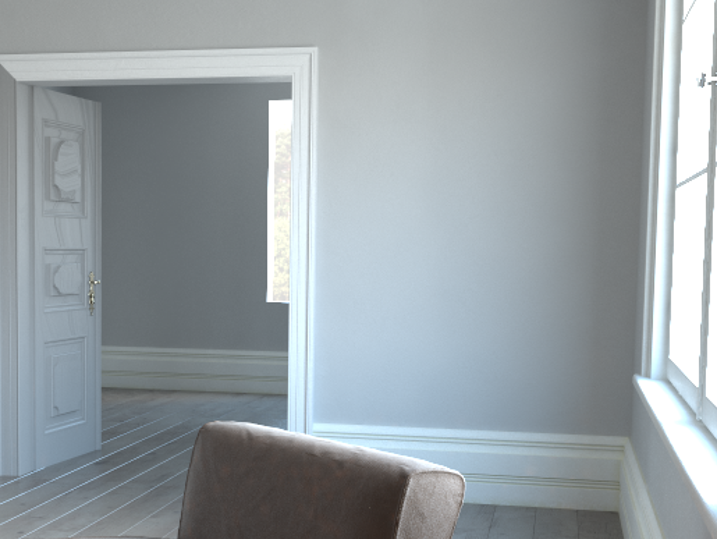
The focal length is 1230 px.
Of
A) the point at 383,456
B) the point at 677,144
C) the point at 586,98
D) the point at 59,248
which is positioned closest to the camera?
the point at 383,456

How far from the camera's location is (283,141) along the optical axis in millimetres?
12683

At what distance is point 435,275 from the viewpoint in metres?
6.05

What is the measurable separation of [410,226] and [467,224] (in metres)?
0.28

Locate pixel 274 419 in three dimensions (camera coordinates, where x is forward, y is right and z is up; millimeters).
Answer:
(8726, -595, -1071)

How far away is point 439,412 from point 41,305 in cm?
225

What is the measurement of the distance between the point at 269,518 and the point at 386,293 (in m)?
3.41

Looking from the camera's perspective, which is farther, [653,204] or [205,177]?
[205,177]

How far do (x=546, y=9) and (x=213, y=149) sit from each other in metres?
4.90

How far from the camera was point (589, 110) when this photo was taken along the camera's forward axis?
592cm

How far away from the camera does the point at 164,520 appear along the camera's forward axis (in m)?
5.45

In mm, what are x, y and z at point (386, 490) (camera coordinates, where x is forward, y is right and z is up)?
(2482, 56, -448)

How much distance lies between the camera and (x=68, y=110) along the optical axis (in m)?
6.92

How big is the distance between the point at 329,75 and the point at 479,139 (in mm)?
799

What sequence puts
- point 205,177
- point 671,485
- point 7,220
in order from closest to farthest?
point 671,485
point 7,220
point 205,177

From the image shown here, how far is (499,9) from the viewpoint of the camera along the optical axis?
598 centimetres

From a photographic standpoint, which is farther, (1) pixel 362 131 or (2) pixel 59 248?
(2) pixel 59 248

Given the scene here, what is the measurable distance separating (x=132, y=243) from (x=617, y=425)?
5.65m

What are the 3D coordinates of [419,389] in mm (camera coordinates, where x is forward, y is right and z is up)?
(6066, 299, -589)

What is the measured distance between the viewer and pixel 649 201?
460cm

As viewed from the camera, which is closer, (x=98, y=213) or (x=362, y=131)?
(x=362, y=131)

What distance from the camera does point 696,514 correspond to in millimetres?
3007

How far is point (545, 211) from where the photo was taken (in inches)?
235
